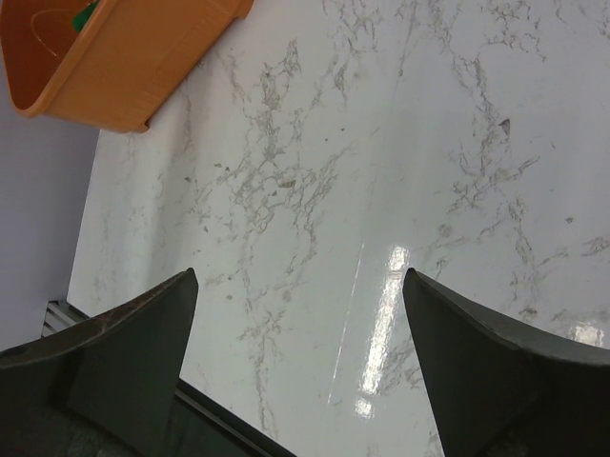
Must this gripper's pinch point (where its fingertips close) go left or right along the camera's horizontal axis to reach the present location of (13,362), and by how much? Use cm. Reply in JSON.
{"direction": "left", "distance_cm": 4.9}

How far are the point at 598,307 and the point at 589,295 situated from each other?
1.0 centimetres

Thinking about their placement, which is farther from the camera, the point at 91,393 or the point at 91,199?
the point at 91,199

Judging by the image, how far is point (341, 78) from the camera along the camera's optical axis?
42.7cm

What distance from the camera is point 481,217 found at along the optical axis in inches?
13.11

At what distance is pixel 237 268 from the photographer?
487 millimetres

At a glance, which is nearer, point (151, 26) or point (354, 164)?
point (354, 164)

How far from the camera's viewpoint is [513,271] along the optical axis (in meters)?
0.315

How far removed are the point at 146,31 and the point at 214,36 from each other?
0.316ft

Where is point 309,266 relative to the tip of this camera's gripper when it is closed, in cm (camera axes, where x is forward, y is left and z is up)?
(27.8, -0.9, -2.1)

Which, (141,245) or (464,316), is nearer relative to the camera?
(464,316)

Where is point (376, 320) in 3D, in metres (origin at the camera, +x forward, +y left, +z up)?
(0.379, -0.074, -0.093)

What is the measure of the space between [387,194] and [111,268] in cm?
51.3

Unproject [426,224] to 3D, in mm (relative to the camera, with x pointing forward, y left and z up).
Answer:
(359, -119, 5)

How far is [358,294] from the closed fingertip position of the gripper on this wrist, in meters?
0.254

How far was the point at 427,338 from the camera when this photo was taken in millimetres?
124

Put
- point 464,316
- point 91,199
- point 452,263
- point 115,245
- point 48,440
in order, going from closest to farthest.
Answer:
1. point 48,440
2. point 464,316
3. point 452,263
4. point 115,245
5. point 91,199

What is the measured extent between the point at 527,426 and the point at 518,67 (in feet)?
1.146

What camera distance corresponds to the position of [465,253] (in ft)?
1.108

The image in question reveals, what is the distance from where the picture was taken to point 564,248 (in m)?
0.297

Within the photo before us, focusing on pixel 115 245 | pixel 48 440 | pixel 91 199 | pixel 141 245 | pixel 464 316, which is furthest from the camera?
pixel 91 199

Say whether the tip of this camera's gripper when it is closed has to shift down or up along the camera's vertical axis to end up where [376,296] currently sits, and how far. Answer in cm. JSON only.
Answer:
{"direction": "down", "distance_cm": 4.8}

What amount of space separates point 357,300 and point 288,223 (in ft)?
0.412

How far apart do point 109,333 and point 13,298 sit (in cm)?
81.8

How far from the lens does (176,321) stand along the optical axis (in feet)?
0.418

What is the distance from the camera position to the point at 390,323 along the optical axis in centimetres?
37.0

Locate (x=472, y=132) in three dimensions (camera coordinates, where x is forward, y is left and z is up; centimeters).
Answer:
(34.4, -15.7, 9.0)
